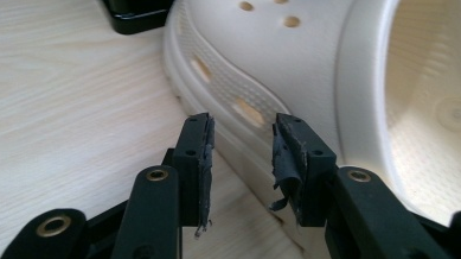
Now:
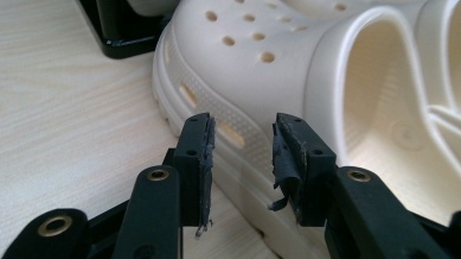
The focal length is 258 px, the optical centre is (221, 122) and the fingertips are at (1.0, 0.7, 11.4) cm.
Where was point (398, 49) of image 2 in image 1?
[453, 10]
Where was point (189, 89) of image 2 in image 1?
[202, 62]
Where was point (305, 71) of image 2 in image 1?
[338, 35]
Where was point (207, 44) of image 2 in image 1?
[223, 10]
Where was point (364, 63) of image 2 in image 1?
[405, 29]
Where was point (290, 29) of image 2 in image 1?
out of view
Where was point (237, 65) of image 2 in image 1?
[256, 33]
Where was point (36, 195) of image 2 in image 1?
[44, 176]
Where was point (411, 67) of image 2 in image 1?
out of view
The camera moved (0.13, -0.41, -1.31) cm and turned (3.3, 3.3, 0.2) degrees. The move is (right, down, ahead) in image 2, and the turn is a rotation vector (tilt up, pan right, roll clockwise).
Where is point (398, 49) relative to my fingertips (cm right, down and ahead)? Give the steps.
Same point in image 1: (453, 10)
Lens distortion: small
With the camera's turn undone = (453, 10) rotated by (-3.3, -3.3, -0.2) degrees = (422, 31)
Shift in x = 422 - 398 = 24 px
Pixels from centre = 422 - 221 = 201 px
Depth = (focal length × move right - pixels from centre × move ahead) / shift = (258 × 0.13 - 201 × (-1.31)) / 24 = (33.54 - (-263.31)) / 24 = 296.85 / 24 = 12.4 cm
Right of the camera = (x - centre x) × depth / focal length = (398 - 221) × 12.4 / 258 = 8.5 cm
Down from the camera = (y - centre y) × depth / focal length = (49 - 122) × 12.4 / 258 = -3.5 cm
Offset = (right, down, depth) - fingertips = (8.5, -3.5, 12.4) - (1.0, 0.7, 11.4) = (7.5, -4.2, 1.0) cm
If I closed now, would that point be between the fingertips? no
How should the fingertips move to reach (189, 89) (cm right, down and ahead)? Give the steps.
Same point in image 1: (202, 62)
Lens distortion: small
With the camera's turn undone = (202, 62) rotated by (-3.3, -3.3, -0.2) degrees = (187, 77)
Shift in y = 77 - 89 = -12 px
Pixels from centre = 77 - 122 = -45 px
Depth = (focal length × move down - pixels from centre × move ahead) / shift = (258 × (-0.41) - (-45) × (-1.31)) / (-12) = (-105.78 - 58.95) / (-12) = -164.73 / (-12) = 13.7 cm
Right of the camera = (x - centre x) × depth / focal length = (189 - 221) × 13.7 / 258 = -1.7 cm
Down from the camera = (y - centre y) × depth / focal length = (89 - 122) × 13.7 / 258 = -1.8 cm
Offset = (right, down, depth) - fingertips = (-1.7, -1.8, 13.7) - (1.0, 0.7, 11.4) = (-2.7, -2.5, 2.3) cm
If I closed now, would that point be between the fingertips? no
